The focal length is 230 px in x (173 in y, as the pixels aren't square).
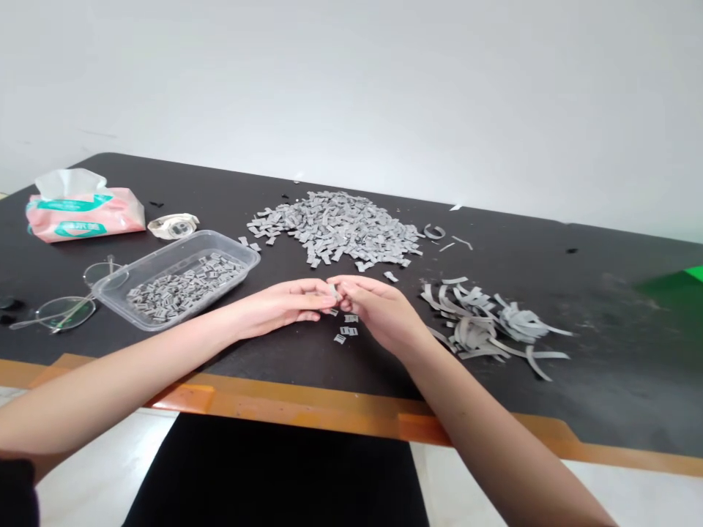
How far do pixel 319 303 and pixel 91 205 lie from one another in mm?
399

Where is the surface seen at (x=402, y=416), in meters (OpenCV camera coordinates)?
(0.054, 0.225, 0.271)

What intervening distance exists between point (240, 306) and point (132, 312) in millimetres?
123

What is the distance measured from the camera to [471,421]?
243 millimetres

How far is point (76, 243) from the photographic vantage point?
292mm

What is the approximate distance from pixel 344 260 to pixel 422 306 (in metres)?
0.156

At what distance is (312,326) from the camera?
31.0 centimetres

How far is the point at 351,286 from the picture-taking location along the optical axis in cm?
27.4

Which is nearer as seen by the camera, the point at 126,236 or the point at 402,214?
the point at 126,236

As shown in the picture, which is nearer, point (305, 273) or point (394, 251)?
point (305, 273)

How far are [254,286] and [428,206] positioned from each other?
0.500 m

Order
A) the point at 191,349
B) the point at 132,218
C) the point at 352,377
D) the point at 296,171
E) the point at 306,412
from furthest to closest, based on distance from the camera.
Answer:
the point at 296,171
the point at 132,218
the point at 352,377
the point at 306,412
the point at 191,349

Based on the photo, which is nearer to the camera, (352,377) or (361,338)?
(352,377)

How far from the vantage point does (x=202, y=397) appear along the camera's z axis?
218 mm

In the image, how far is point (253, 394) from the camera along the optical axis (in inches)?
9.22

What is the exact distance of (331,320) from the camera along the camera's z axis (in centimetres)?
32.1

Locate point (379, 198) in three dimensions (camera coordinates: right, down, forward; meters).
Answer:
(0.063, -0.213, 0.591)

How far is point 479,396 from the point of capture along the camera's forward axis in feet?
0.799

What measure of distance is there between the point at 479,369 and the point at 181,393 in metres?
0.370

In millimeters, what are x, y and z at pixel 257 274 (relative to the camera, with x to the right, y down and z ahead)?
(-151, 23, 348)

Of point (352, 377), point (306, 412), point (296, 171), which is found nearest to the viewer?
point (306, 412)

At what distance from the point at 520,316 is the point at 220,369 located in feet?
1.458

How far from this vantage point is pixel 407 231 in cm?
50.8
